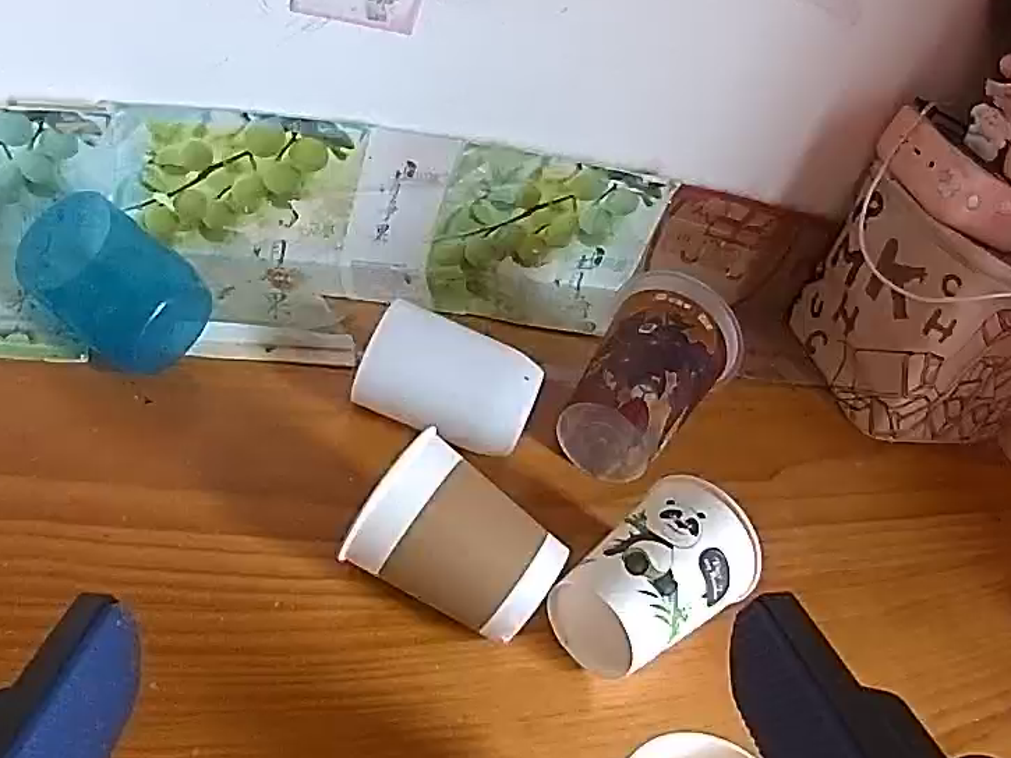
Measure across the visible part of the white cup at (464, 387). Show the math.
True size ≈ 8.8 cm
Edge pixels: (367, 346), (529, 415)
Apparent size = √((529 − 367)² + (415 − 346)²) = 176 px
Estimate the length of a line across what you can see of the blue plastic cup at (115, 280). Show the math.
True size ≈ 6.5 cm
Edge pixels: (69, 330), (154, 239)
Apparent size = √((154 − 69)² + (330 − 239)²) = 125 px
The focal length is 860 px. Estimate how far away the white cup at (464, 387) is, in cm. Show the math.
Depth = focal length × true size / apparent size = 860 × 8.8 / 176 = 43.0 cm
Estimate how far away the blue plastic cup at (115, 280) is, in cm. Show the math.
Depth = focal length × true size / apparent size = 860 × 6.5 / 125 = 44.7 cm
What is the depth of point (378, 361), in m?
0.429
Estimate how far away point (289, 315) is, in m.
0.506
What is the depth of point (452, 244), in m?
0.563
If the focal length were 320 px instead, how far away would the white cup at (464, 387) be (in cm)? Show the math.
Depth = focal length × true size / apparent size = 320 × 8.8 / 176 = 16.0 cm
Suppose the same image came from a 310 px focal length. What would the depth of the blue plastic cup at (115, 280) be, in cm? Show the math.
Depth = focal length × true size / apparent size = 310 × 6.5 / 125 = 16.1 cm
